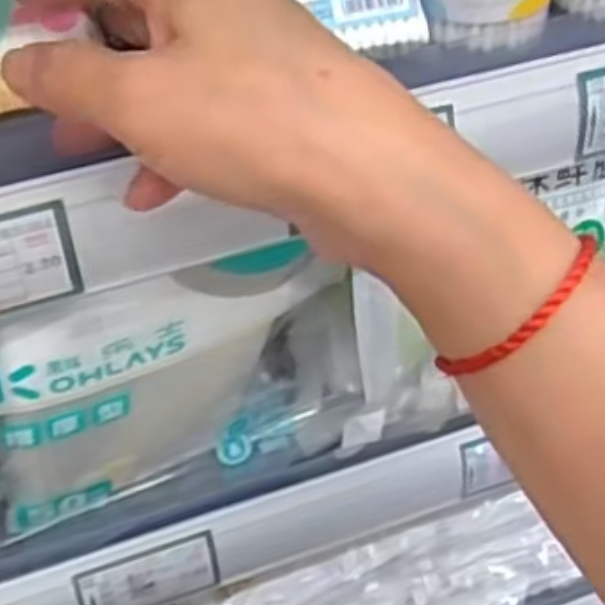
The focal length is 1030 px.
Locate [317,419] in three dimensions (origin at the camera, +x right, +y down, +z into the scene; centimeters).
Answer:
(0.7, 5.8, 51.8)

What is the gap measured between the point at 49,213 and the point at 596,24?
21.3 centimetres

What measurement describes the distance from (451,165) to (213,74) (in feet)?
0.19

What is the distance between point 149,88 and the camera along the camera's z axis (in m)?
0.24

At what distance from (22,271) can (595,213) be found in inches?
9.18

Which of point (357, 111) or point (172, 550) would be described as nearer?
point (357, 111)

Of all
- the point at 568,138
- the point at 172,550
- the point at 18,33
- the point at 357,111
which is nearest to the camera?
the point at 357,111

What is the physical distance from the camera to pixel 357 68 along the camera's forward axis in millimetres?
237

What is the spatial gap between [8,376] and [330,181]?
0.19 m

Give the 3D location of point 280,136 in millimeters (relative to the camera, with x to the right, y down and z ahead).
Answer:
(-5, -37, 227)

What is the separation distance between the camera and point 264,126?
22.9 cm

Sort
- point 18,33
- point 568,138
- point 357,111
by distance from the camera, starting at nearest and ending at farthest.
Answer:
point 357,111
point 18,33
point 568,138

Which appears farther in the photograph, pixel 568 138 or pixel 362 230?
pixel 568 138

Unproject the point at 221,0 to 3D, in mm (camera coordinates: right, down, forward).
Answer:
(-20, -73, 243)

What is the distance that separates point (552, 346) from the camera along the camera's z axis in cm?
23.0

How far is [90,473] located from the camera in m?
0.44

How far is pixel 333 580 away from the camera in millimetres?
576

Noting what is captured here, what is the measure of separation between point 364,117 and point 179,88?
0.145 feet

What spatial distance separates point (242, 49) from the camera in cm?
23.5

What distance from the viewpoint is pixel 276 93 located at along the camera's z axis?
0.23 m

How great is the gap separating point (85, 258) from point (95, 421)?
93 millimetres

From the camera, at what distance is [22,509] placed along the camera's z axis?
1.450 feet
